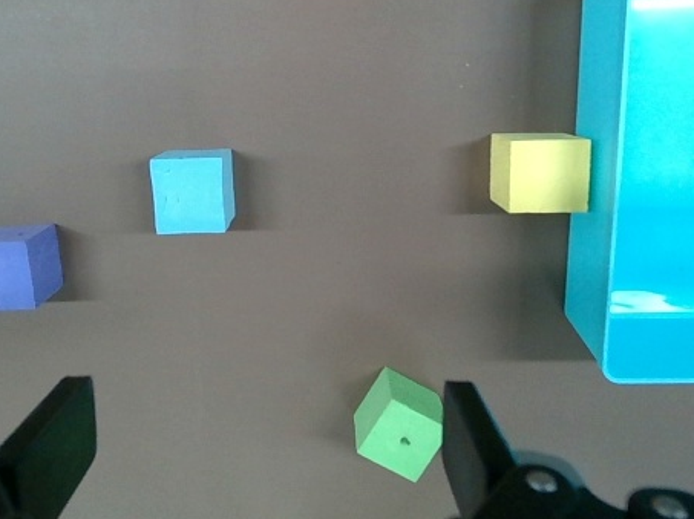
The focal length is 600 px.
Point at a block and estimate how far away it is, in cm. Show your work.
Pixel: (399, 414)
Opposite edges: (378, 464), (420, 386)
Size in the image = sqrt((420 - 378)**2 + (464 - 386)**2) = 89 px
Real size ~ 7.9 cm
Depth = focal length * real size / size in the image = 600 * 7.9 / 89 = 53.3 cm
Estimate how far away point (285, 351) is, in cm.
56.8
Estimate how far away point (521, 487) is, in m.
0.10
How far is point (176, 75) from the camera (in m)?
0.53
